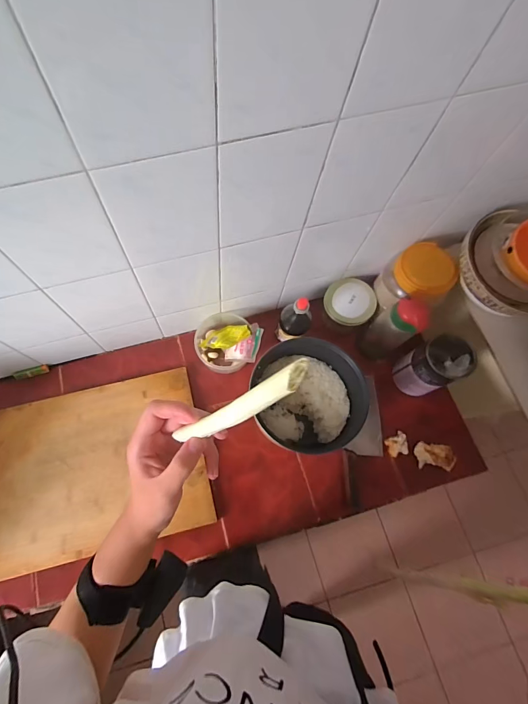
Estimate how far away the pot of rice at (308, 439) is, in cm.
73.7
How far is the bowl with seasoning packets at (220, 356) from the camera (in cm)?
80.6
